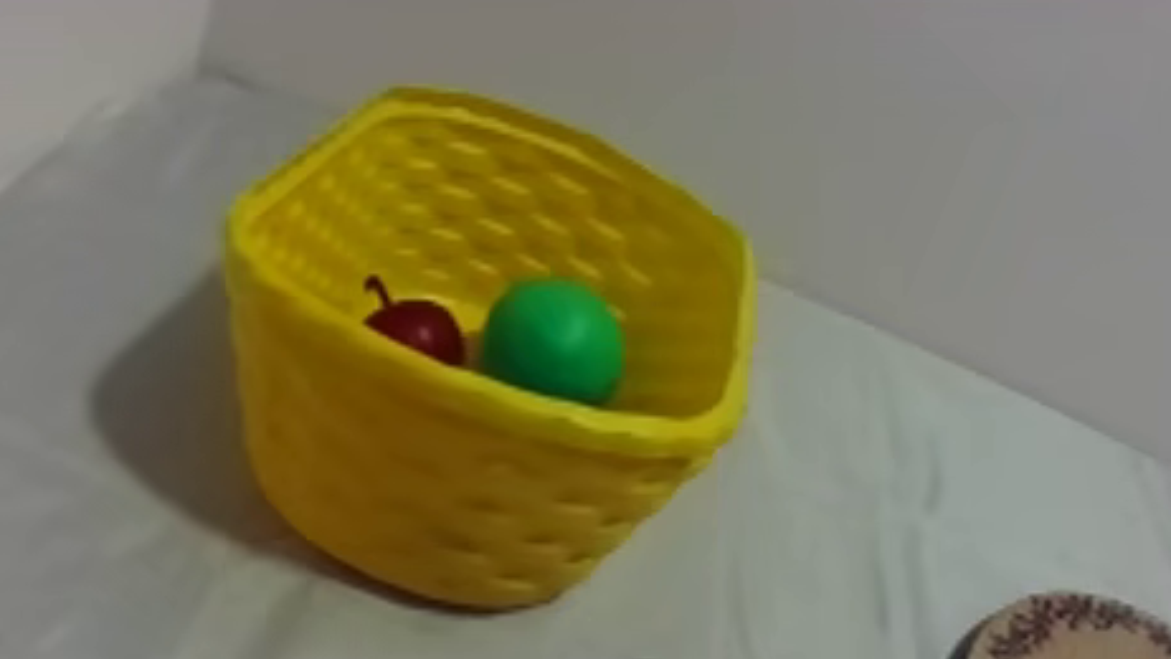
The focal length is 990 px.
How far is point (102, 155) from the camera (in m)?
0.559
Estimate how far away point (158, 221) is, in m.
0.518
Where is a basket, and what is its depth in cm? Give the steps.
Pixel: (462, 482)
Opposite edges: (227, 255), (714, 450)
Size in the image = sqrt((714 - 227)**2 + (450 - 255)**2) = 525 px
True size ~ 17.8 cm
Distance = focal length * true size / size in the image = 990 * 17.8 / 525 = 33.6 cm
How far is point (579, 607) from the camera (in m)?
0.404
